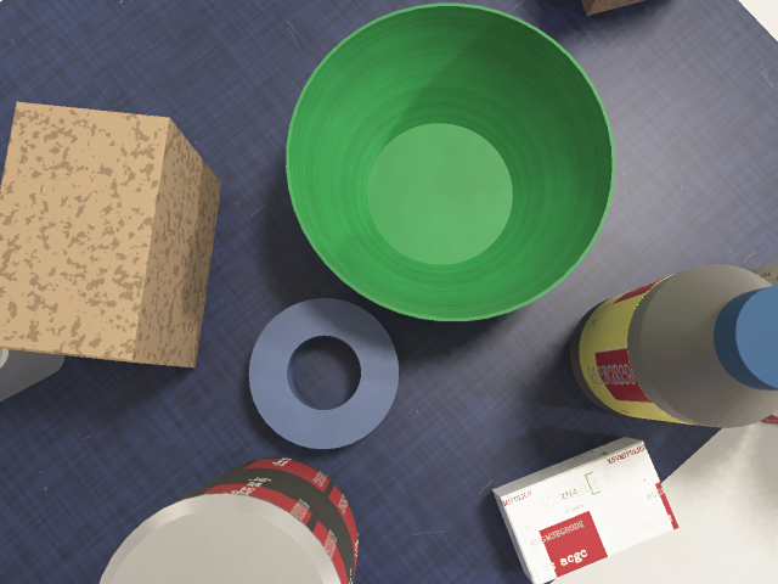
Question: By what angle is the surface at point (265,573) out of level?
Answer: Roughly 0 degrees.

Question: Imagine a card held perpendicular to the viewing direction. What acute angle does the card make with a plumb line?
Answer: Roughly 82 degrees.

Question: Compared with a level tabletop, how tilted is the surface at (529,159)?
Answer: Roughly 52 degrees.

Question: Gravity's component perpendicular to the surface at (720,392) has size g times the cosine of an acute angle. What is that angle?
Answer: Roughly 59 degrees.

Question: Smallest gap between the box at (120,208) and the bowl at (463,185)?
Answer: Roughly 38 mm.

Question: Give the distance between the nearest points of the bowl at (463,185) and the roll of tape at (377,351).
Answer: Roughly 15 mm.

